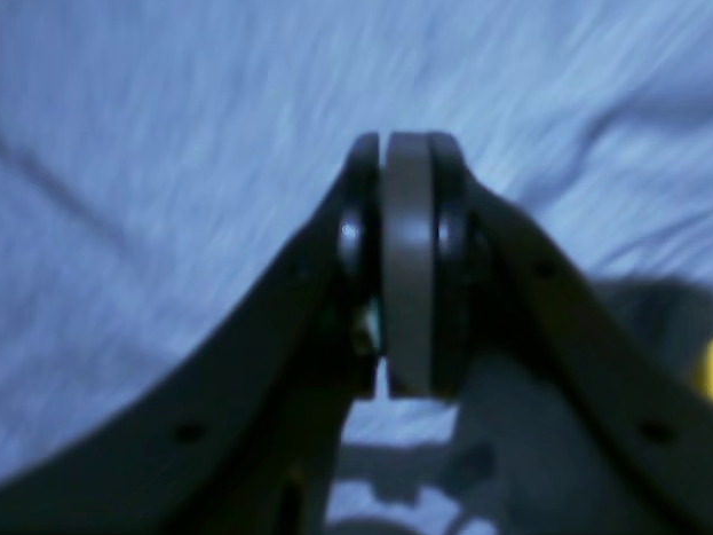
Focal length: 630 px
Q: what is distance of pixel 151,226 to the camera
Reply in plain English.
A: Maybe 25.3 cm.
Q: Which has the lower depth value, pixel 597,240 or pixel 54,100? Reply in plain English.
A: Pixel 597,240 is closest.
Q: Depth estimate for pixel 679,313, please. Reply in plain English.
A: Depth: 20.3 cm.
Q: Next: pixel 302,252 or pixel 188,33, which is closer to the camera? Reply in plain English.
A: The closer one is pixel 302,252.
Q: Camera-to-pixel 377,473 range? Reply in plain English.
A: It's about 23.8 cm away.
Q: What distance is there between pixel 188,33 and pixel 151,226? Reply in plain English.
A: 7.6 cm
